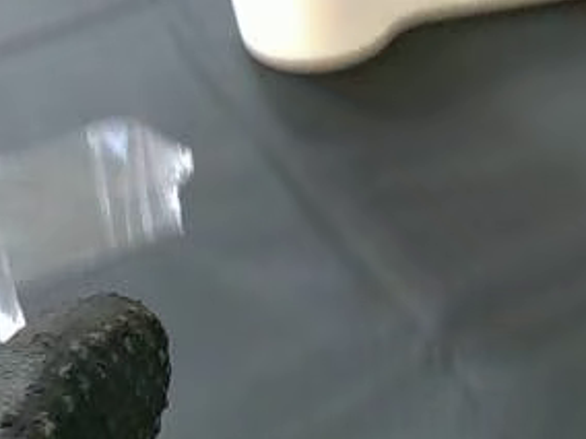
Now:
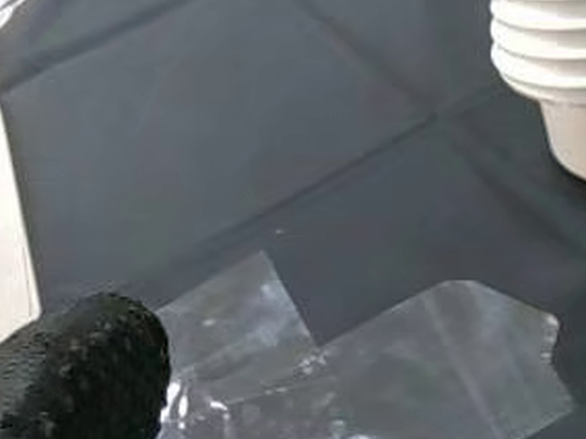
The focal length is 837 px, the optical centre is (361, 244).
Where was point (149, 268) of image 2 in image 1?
out of view
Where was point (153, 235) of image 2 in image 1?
out of view
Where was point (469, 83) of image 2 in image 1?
out of view
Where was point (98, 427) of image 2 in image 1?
on the gripper
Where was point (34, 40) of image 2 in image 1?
out of view
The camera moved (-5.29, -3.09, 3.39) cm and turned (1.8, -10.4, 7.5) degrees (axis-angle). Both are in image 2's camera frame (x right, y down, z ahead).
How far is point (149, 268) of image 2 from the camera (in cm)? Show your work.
Match in image 1: out of view, so can't triangulate
Estimated depth ≈ 26.3 cm
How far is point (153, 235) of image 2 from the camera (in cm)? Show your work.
Match in image 1: out of view, so can't triangulate
Estimated depth ≈ 27.5 cm
